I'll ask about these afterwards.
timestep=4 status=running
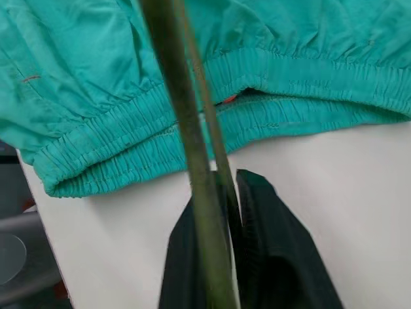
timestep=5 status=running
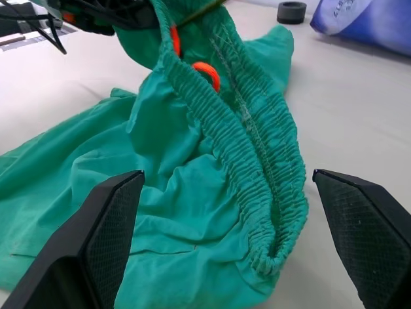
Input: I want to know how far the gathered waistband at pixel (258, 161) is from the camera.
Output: Approx. 6.1 inches
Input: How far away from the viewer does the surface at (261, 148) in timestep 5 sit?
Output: Approx. 6.2 inches
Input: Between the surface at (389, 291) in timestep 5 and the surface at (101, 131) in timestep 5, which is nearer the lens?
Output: The surface at (389, 291) in timestep 5
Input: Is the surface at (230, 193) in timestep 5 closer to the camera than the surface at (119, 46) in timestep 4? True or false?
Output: False
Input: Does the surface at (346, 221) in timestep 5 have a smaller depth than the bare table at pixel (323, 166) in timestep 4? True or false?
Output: True
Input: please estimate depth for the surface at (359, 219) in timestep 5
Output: Approx. 2.9 inches
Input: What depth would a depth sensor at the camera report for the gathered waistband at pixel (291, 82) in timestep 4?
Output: Approx. 5.9 inches
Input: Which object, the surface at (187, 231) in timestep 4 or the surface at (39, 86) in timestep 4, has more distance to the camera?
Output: The surface at (39, 86) in timestep 4
